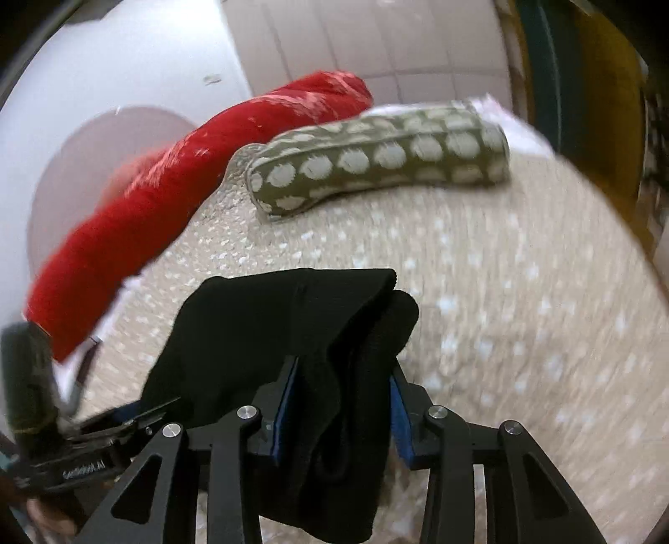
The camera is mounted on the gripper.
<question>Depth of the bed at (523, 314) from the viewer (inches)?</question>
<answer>Roughly 6.5 inches from the viewpoint.</answer>
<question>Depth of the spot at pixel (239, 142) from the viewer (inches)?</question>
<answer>Roughly 20.4 inches from the viewpoint.</answer>
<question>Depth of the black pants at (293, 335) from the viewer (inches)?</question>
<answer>Roughly 5.1 inches from the viewpoint.</answer>
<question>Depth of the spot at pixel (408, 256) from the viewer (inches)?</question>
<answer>Roughly 9.7 inches from the viewpoint.</answer>
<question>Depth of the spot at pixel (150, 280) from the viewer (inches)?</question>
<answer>Roughly 14.8 inches from the viewpoint.</answer>
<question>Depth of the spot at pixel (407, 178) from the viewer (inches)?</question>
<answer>Roughly 12.6 inches from the viewpoint.</answer>
